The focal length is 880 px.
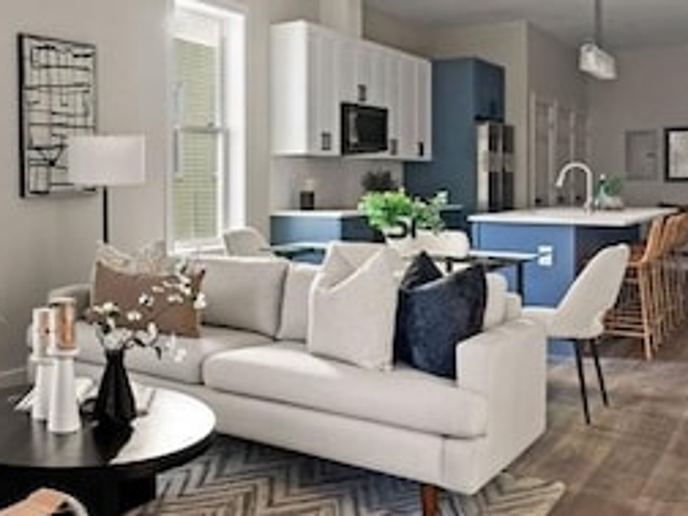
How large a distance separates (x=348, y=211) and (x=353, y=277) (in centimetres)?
393

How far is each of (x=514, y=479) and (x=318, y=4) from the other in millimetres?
4803

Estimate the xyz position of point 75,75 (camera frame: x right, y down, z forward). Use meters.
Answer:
(-1.51, -1.03, 4.74)

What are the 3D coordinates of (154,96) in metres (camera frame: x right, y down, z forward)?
(-1.19, -1.02, 5.42)

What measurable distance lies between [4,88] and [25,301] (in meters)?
1.16

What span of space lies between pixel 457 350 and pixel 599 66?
447cm

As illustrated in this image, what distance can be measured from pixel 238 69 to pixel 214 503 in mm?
3891

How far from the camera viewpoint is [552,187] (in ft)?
35.3

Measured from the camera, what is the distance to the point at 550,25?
9.91 meters

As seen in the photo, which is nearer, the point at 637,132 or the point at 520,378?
the point at 520,378

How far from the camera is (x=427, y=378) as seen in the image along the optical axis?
127 inches

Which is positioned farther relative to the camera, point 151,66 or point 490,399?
point 151,66

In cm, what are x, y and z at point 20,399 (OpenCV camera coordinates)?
(-107, 48, 282)

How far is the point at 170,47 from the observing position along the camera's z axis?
5.53 m

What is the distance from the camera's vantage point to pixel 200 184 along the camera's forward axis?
608 cm

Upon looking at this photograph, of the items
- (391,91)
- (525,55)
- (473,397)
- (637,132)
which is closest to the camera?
(473,397)

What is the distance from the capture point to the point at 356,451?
3205 millimetres

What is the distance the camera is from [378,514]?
3196 millimetres

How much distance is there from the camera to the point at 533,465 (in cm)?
387

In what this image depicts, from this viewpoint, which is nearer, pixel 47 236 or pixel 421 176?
pixel 47 236

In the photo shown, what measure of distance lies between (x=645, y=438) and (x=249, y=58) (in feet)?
11.8

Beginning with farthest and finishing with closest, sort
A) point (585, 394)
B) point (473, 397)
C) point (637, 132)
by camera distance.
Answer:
point (637, 132)
point (585, 394)
point (473, 397)

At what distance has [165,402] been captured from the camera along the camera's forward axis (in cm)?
295
